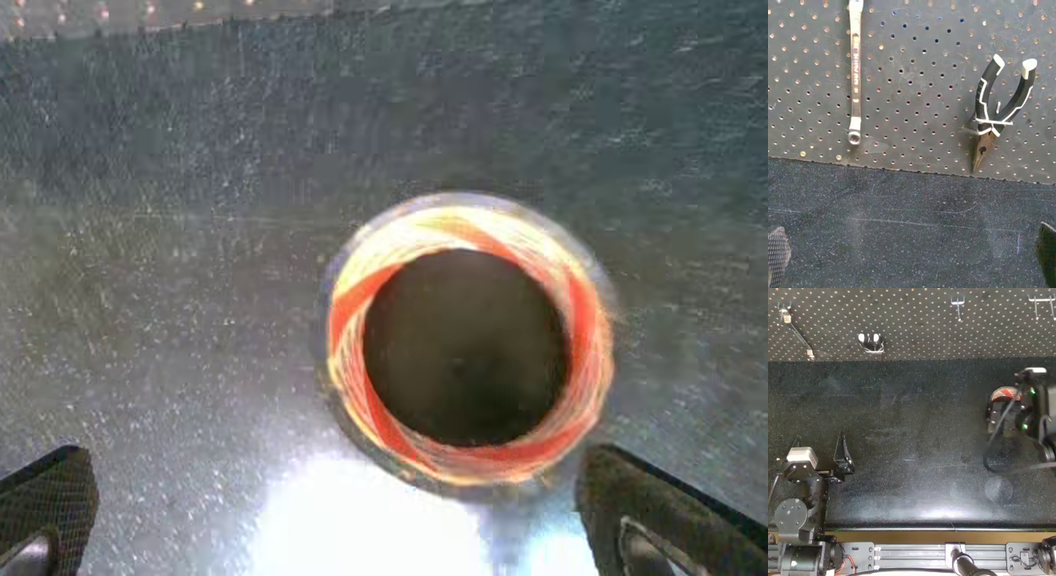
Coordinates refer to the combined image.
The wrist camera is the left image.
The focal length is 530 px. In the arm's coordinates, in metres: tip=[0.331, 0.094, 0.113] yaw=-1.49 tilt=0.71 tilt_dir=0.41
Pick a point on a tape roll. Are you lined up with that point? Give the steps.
Tape roll: at (593, 342)
Spot straight below the gripper: (410, 422)
Error right in the image ≈ 0.057 m
Error up in the image ≈ 0.025 m
Image right, in the arm's axes = (cos(yaw), sin(yaw)) = (cos(-1.49), sin(-1.49)) = (0.081, -0.997)
Image up, in the arm's axes = (-sin(yaw), cos(yaw)) = (0.997, 0.081)
Move = error right · image right + error up · image up = 0.057 · (0.081, -0.997) + 0.025 · (0.997, 0.081) = (0.030, -0.055) m
Goal = tip + move = (0.331, 0.094) + (0.030, -0.055) = (0.361, 0.039) m
Distance to move = √(0.030² + (-0.055)²) = 0.063 m
Lined up (within 0.02 m)? 0.063 ≥ 0.02, so no
